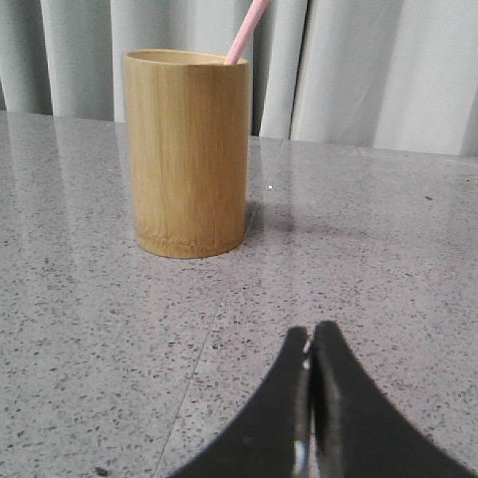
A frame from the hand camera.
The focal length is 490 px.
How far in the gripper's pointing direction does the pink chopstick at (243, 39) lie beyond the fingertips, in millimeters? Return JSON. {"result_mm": 223}
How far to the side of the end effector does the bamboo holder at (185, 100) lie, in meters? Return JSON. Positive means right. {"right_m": -0.078}
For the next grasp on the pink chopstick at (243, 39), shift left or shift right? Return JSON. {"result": "left"}
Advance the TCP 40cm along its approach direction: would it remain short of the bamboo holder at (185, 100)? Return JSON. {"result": false}
